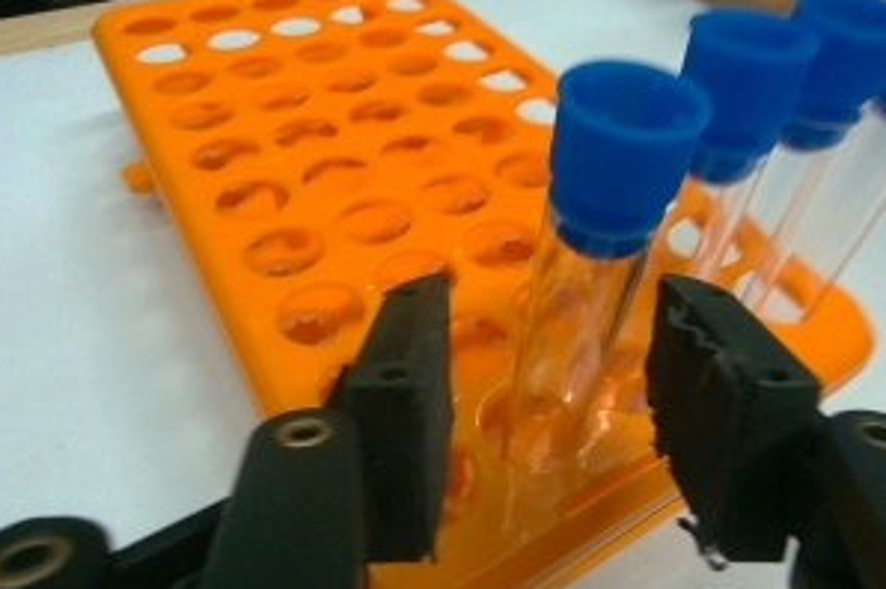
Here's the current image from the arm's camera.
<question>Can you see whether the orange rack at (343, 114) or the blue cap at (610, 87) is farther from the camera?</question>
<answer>orange rack</answer>
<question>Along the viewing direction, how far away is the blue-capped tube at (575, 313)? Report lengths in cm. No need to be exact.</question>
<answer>9</answer>
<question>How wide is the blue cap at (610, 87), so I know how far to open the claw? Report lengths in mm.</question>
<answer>15</answer>
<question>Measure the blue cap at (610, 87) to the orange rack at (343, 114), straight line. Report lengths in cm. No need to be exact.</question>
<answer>14</answer>
